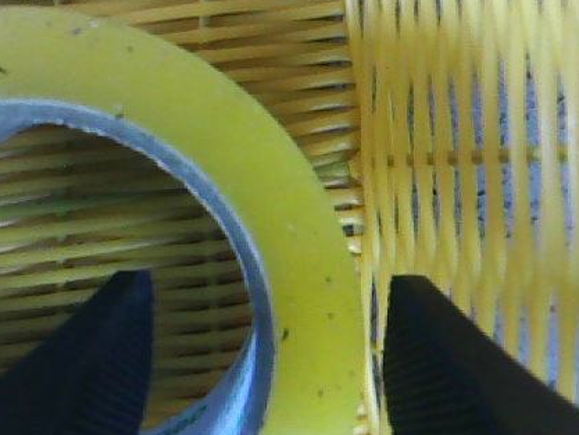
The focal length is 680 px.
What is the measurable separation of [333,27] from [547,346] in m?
0.082

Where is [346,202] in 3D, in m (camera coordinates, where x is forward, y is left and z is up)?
(0.164, -0.014, 0.004)

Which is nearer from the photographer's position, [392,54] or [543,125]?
[543,125]

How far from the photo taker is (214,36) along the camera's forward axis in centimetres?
15.5

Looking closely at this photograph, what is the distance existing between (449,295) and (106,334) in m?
0.079

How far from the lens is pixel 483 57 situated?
12.7cm

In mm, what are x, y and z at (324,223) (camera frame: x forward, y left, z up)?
(114, -6, -1)

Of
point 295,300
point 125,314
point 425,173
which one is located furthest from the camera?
point 425,173

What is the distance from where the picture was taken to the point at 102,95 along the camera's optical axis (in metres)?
0.109

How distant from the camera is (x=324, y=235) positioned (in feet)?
0.376

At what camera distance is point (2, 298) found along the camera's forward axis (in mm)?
163

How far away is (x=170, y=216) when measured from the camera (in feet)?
0.534

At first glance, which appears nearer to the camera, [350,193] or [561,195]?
[561,195]

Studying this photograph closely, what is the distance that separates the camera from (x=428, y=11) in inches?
5.37

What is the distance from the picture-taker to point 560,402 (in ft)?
0.260

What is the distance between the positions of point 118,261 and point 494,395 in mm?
105

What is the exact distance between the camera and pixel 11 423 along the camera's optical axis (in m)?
0.070

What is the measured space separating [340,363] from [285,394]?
0.011 meters

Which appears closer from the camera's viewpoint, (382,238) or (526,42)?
(526,42)

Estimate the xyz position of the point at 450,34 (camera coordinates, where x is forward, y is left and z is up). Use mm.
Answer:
(133, -32, 36)

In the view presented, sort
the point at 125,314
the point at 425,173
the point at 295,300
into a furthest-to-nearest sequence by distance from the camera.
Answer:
the point at 425,173 > the point at 295,300 > the point at 125,314

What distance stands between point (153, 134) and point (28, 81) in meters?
0.022

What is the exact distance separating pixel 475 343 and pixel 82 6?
0.373ft
